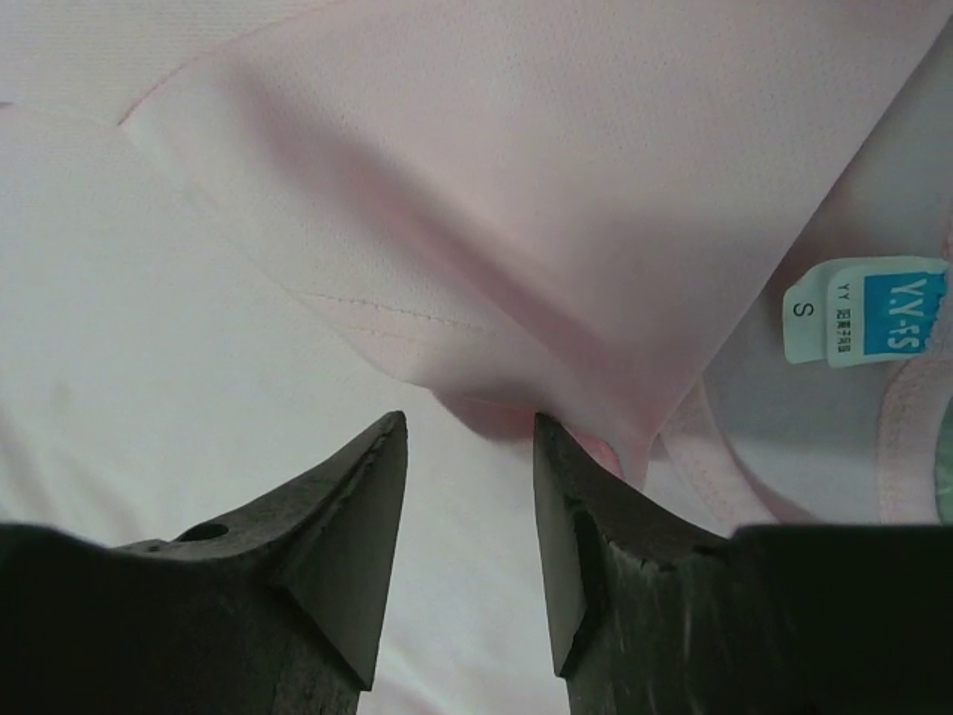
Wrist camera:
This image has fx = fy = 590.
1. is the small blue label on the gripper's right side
Yes
